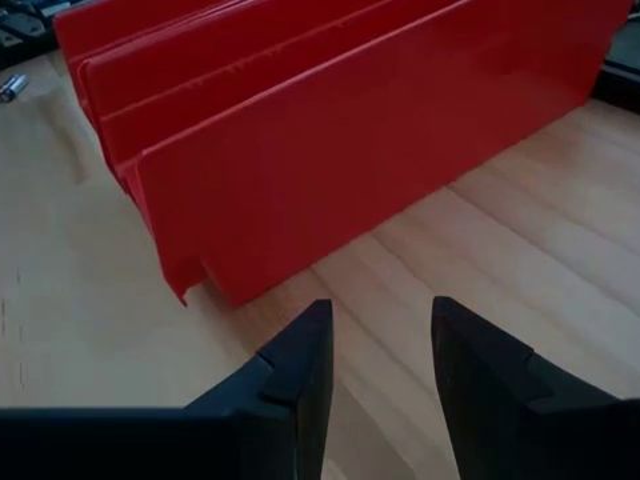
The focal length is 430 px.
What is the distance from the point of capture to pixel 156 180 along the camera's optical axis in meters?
0.15

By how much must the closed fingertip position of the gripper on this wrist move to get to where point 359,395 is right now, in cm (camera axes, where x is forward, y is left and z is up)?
(6.6, -0.3, -4.4)

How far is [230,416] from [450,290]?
17.9cm

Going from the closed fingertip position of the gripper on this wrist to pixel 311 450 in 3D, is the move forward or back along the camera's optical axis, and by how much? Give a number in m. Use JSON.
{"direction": "back", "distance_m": 0.037}

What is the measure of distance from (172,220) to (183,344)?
7.3 cm

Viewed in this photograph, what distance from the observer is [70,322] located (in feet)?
0.76

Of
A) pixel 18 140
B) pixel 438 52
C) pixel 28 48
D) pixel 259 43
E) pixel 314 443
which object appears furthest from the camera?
pixel 28 48

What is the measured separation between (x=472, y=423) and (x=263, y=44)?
0.23 m

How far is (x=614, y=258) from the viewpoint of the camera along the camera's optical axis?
0.644 ft

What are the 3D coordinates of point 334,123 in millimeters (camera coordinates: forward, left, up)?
(178, -6, 48)

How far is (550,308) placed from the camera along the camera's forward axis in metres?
0.18

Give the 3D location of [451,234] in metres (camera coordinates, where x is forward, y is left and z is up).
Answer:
(0.224, -0.069, 0.003)

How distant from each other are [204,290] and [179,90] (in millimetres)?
107

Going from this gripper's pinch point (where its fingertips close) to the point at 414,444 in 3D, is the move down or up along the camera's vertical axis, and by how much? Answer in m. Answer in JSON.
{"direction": "down", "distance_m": 0.056}

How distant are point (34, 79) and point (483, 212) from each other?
512mm

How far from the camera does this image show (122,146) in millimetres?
231

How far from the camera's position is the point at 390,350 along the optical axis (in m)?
0.19

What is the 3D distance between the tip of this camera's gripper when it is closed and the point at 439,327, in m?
0.02

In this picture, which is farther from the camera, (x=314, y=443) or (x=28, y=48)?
(x=28, y=48)

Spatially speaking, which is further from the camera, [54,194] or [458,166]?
[54,194]

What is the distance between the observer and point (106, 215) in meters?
0.29

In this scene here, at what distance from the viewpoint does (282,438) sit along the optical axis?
5.2cm

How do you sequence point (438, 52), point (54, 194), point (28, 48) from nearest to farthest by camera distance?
point (438, 52), point (54, 194), point (28, 48)

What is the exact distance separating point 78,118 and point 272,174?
0.31m

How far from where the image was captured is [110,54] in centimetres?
21.0

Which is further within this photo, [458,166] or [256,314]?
[458,166]

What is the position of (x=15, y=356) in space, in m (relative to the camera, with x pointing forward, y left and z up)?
(0.223, 0.155, -0.059)
